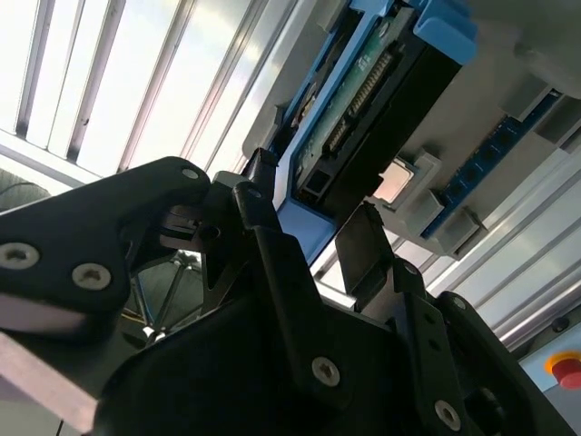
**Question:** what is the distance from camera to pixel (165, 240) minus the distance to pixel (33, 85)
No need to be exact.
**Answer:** About -0.17 m

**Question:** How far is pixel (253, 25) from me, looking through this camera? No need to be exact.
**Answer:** About 0.24 m

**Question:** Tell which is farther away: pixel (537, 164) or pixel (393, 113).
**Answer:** Pixel (537, 164)

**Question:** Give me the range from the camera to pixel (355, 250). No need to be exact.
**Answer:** About 0.14 m

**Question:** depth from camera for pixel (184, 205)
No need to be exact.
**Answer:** About 0.10 m

